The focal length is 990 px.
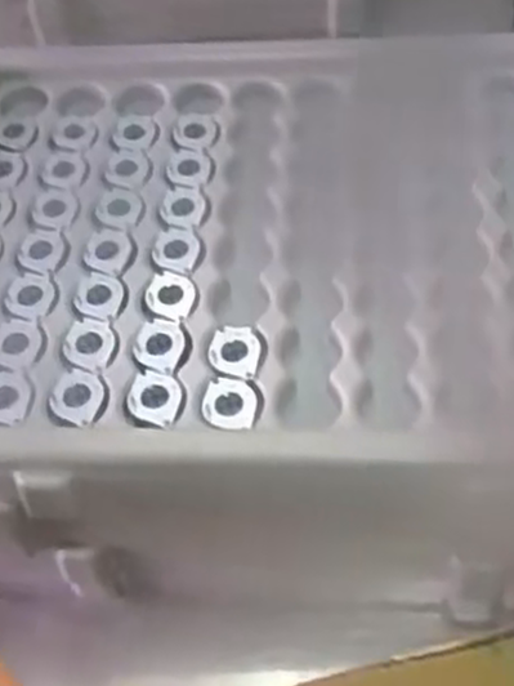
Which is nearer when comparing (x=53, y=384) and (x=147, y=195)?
(x=53, y=384)

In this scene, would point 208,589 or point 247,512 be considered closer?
point 247,512

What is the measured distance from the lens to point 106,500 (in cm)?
45.2

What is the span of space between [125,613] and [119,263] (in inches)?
7.30

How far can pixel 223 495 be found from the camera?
448 mm

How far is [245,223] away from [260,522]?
0.155m

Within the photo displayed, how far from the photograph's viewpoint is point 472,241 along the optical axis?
19.55 inches

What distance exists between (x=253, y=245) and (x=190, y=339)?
2.56 inches

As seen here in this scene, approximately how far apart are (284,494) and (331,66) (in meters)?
0.274

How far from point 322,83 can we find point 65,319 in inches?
8.52

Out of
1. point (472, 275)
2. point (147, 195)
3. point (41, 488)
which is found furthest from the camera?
point (147, 195)

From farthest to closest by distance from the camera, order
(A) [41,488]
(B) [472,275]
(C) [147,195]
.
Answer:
(C) [147,195]
(B) [472,275]
(A) [41,488]

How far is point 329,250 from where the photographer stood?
502 millimetres

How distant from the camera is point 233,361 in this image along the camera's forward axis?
0.467 m

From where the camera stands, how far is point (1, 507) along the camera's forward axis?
46.0cm

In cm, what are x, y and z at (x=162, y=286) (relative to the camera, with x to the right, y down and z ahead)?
(-4.8, -2.9, 50.1)

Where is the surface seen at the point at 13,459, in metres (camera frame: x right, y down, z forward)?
(-0.106, 0.050, 0.438)

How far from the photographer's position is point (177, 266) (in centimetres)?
50.9

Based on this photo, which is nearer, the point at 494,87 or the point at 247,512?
the point at 247,512

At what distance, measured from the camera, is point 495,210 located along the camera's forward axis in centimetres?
51.0

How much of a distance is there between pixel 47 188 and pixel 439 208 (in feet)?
0.708

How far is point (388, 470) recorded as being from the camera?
42.4 centimetres

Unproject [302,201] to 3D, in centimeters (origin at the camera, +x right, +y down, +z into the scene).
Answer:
(2.4, -7.6, 52.9)
